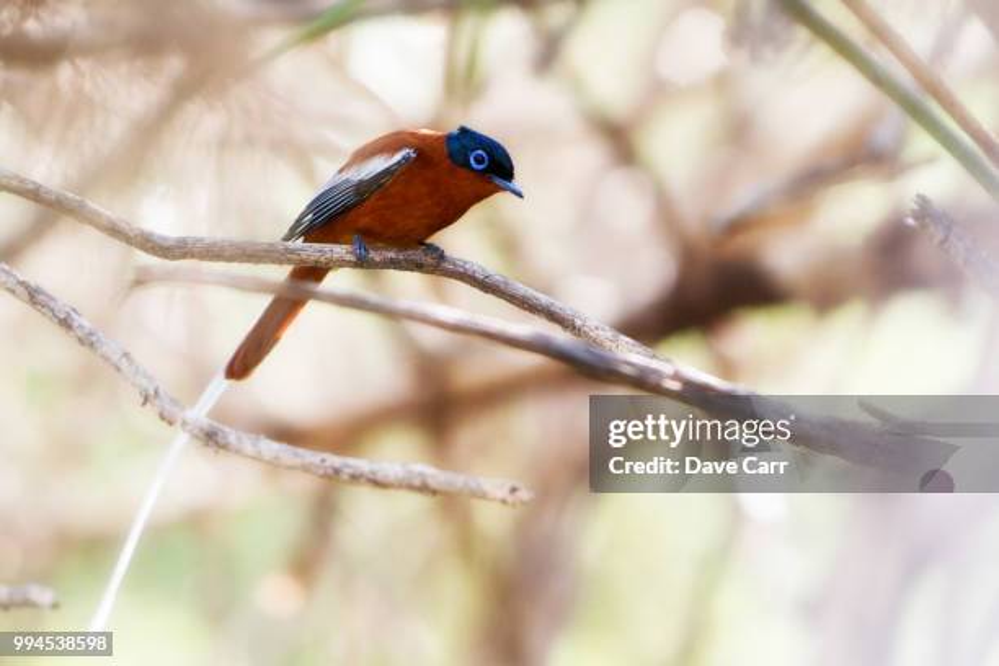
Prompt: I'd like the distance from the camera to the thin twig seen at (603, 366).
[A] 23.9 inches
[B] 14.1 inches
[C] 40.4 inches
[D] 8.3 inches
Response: [A] 23.9 inches

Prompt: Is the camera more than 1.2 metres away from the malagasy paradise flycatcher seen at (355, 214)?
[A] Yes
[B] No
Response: [B] No

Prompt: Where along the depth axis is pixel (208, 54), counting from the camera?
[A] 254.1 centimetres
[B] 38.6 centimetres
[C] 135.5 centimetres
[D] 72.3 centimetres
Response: [D] 72.3 centimetres

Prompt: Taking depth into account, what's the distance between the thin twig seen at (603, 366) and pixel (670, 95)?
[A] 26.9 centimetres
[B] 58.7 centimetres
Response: [A] 26.9 centimetres

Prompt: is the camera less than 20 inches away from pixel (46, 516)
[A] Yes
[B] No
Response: [B] No

